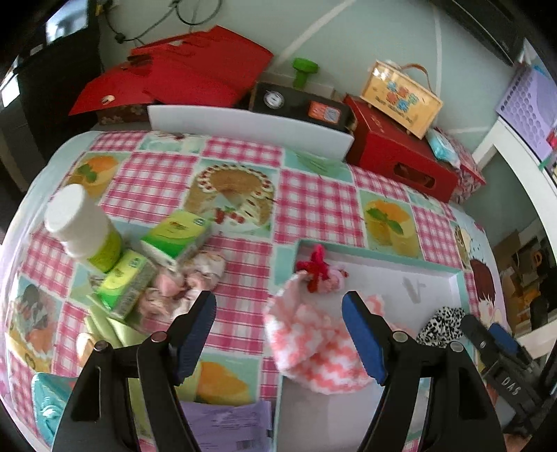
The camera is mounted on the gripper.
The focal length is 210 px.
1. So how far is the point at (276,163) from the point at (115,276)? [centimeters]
26cm
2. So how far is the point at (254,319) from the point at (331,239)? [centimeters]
13cm
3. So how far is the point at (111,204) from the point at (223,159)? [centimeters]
17cm
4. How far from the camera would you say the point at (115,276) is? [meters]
About 0.16m.
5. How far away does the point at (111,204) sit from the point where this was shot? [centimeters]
That's 22cm.
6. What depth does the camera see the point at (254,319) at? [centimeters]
Maybe 20cm.
